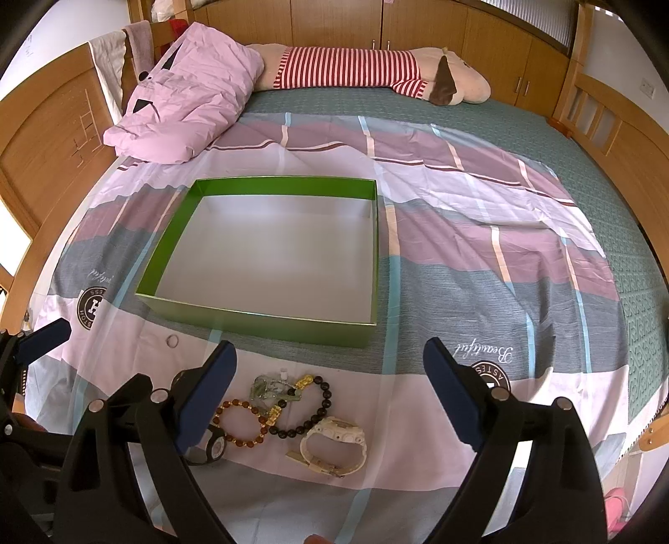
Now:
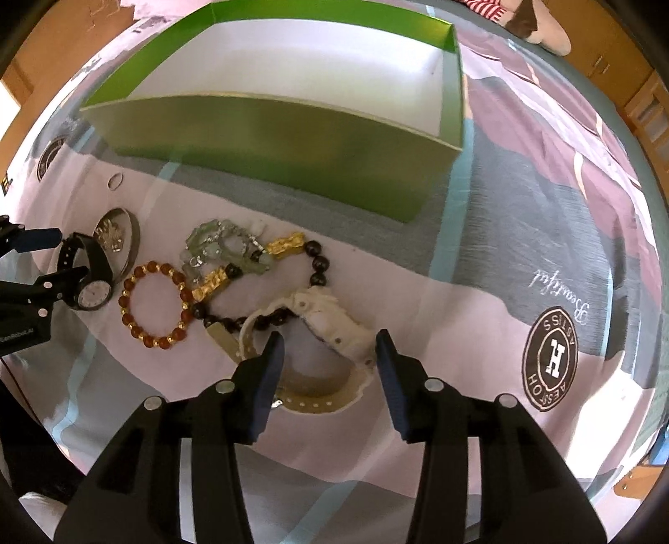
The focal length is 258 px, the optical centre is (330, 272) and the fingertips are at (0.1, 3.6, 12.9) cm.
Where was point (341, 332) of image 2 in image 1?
[338, 434]
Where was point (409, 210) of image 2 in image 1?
[364, 342]
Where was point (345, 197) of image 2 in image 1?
[327, 344]
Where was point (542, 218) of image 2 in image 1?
[459, 306]
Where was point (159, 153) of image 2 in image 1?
[203, 323]
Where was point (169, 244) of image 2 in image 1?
[239, 388]
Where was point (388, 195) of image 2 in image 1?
[348, 341]
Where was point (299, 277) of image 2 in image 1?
[315, 395]
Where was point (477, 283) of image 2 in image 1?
[409, 370]
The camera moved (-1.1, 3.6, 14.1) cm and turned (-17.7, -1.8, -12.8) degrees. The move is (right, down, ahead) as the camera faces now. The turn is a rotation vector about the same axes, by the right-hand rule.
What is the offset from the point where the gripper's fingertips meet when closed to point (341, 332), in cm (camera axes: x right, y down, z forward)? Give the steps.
Match in image 1: (338, 434)
Lens distortion: too large to triangulate
Depth ≈ 10.9 cm
Right of the camera = (x − centre x) × depth / focal length = (341 − 330) × 10.9 / 258 = 0.5 cm
Down from the camera = (y − centre y) × depth / focal length = (332 − 272) × 10.9 / 258 = 2.5 cm
Offset = (right, down, depth) − fingertips = (0.5, 2.5, 10.9) − (0.1, 3.6, 12.9) = (0.4, -1.1, -2.0) cm
Between the fingers? maybe
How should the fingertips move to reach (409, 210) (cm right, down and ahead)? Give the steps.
Match in image 1: (364, 342)
Lens distortion: too large to triangulate
Depth ≈ 14.2 cm
Right of the camera ≈ 4.6 cm
Down from the camera ≈ -3.6 cm
Offset = (right, down, depth) − fingertips = (4.6, -3.6, 14.2) − (0.1, 3.6, 12.9) = (4.5, -7.2, 1.3) cm
Between the fingers? no
